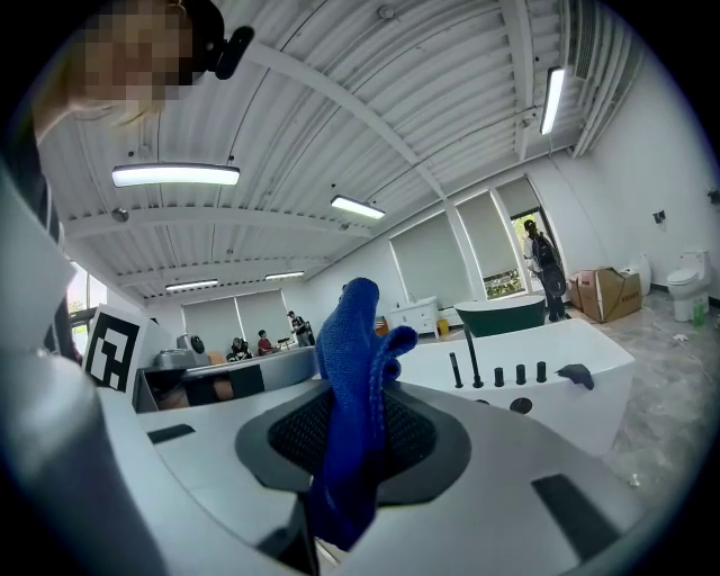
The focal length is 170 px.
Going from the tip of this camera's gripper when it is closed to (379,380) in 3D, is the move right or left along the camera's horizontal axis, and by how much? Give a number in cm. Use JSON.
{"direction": "right", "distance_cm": 2.0}

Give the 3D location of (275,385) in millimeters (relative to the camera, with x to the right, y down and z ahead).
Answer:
(-59, 63, 108)

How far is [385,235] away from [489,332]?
3124mm

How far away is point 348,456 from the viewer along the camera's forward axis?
81mm

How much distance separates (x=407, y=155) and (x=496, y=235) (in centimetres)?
228.1

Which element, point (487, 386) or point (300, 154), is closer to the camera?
point (487, 386)

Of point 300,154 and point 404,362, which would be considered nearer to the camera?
point 404,362

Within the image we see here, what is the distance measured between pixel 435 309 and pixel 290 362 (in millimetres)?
3664

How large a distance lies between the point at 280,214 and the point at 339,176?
3.476ft

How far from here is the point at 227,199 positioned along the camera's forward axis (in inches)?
67.29

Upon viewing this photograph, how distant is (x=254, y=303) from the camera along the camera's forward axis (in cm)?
418.4

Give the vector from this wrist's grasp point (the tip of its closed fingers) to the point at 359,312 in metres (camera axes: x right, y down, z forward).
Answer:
(0.009, -0.044, 0.005)

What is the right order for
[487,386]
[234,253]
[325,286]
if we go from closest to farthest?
[487,386] → [234,253] → [325,286]

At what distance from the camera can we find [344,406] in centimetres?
9.1

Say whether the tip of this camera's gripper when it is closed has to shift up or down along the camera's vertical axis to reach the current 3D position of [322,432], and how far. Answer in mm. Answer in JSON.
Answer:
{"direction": "down", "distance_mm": 30}

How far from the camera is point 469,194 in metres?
2.699

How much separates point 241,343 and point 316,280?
2.740 meters

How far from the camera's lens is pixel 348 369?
9.6 cm

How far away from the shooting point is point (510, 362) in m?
0.706

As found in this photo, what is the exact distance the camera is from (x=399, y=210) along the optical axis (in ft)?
11.161

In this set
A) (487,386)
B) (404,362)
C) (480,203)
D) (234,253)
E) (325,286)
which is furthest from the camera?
(325,286)

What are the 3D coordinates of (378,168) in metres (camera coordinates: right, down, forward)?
(0.300, -1.804, 2.021)

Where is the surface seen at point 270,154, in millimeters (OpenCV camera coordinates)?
(-922, -1532, 1385)

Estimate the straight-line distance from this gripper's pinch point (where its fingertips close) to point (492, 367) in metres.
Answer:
1.047

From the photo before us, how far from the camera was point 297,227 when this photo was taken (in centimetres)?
257.2

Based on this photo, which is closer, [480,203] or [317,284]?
[480,203]

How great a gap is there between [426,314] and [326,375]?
3.465m
